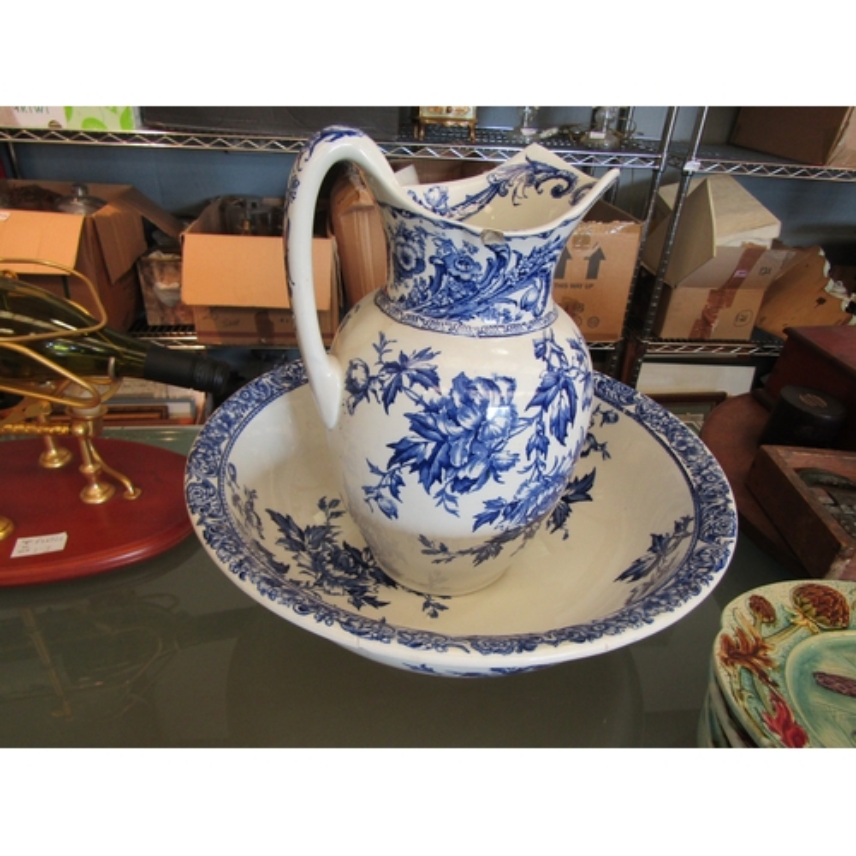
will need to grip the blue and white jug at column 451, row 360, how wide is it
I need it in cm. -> The span of the blue and white jug at column 451, row 360 from edge to edge is 19.1 cm.
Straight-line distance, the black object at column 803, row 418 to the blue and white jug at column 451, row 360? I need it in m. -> Straight-line distance, the black object at column 803, row 418 to the blue and white jug at column 451, row 360: 0.395 m.
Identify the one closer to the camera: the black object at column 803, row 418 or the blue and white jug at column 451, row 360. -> When the black object at column 803, row 418 and the blue and white jug at column 451, row 360 are compared by distance to the camera, the closer is the blue and white jug.
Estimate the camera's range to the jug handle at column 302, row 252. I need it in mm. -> The jug handle at column 302, row 252 is at a depth of 521 mm.
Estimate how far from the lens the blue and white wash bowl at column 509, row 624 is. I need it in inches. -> The camera is separated from the blue and white wash bowl at column 509, row 624 by 24.3 in.
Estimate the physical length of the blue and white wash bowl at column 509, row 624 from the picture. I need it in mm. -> The actual length of the blue and white wash bowl at column 509, row 624 is close to 427 mm.
